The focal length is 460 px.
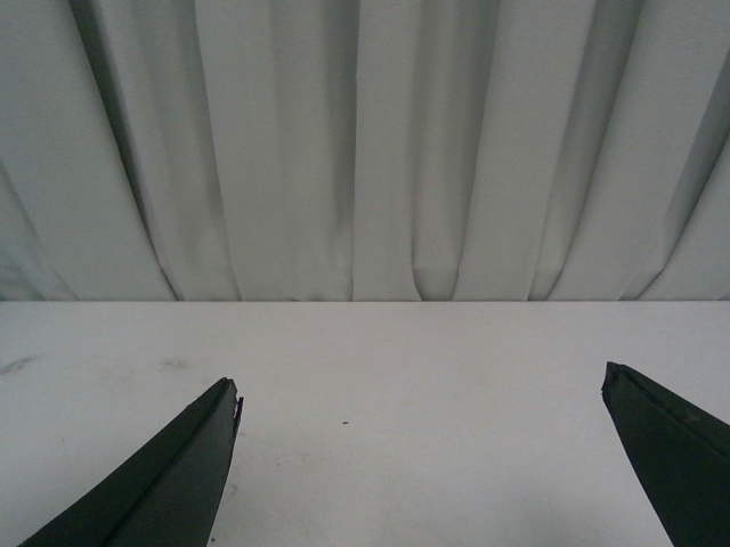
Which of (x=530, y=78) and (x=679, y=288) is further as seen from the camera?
(x=679, y=288)

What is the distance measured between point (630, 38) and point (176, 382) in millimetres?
547

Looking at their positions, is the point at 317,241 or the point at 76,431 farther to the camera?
the point at 317,241

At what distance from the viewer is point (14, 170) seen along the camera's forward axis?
470 mm

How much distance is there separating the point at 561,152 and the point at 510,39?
4.94 inches

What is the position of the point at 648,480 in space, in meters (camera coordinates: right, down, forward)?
(0.055, 0.040, 0.088)

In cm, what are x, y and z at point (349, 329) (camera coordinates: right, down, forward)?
(-1.9, 6.1, 54.2)

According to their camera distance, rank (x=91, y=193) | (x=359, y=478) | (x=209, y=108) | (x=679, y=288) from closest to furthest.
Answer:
(x=359, y=478) < (x=209, y=108) < (x=91, y=193) < (x=679, y=288)

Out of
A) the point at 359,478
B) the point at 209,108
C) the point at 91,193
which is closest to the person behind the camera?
the point at 359,478

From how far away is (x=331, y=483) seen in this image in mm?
362

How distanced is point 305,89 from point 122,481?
413 mm

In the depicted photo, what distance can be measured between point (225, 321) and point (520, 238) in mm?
363

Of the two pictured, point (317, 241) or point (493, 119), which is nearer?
point (493, 119)

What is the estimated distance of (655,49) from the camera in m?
0.392

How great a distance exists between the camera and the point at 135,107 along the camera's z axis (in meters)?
0.430

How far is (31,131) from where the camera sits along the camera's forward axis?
44.5 centimetres

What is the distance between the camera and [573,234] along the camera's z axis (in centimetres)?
51.9

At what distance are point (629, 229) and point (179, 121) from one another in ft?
1.609

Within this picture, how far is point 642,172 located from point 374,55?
11.56 inches

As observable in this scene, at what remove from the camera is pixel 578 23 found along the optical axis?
1.237ft

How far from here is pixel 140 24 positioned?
0.394m

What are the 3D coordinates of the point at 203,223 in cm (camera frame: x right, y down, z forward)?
(-18.4, -6.3, 51.7)

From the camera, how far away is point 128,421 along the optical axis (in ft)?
1.385
